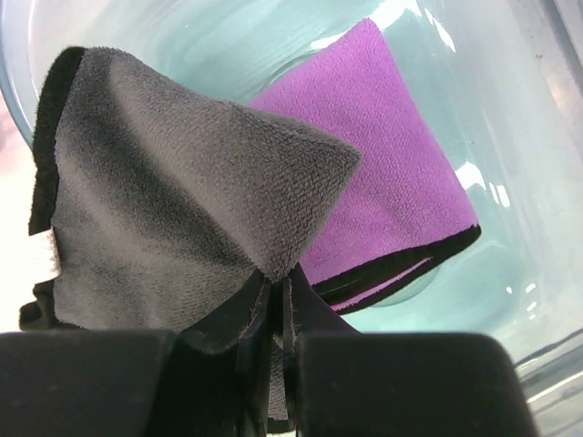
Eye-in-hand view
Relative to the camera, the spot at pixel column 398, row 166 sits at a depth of 8 inches.
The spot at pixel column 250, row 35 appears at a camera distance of 9 inches.
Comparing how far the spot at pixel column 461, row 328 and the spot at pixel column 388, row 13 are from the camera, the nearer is the spot at pixel column 388, row 13.
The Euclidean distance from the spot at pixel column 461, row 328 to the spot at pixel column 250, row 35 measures 10 inches.
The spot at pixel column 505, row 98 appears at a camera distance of 9 inches.
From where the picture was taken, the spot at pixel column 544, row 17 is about 9 inches away.
